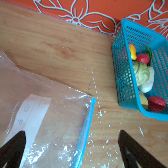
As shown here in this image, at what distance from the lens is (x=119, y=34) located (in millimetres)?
414

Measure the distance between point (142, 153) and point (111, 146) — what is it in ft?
0.942

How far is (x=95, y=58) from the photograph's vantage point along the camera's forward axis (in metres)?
0.415

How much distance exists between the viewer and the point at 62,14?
1.358 feet

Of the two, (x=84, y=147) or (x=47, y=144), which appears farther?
(x=84, y=147)

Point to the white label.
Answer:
(34, 111)

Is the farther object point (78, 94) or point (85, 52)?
point (85, 52)

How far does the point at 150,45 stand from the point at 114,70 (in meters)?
0.243

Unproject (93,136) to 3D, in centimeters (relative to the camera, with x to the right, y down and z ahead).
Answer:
(2.9, 15.2, 30.7)

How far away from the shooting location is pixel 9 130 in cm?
21.7

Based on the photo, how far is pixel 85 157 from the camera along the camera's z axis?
278mm

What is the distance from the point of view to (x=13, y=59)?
0.269 m

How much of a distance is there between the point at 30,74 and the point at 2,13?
244 millimetres

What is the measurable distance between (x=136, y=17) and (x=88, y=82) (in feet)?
1.232

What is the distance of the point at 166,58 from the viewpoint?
0.474 meters

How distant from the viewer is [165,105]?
409 millimetres

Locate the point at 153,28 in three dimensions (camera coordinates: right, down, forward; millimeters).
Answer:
(349, -265, 534)
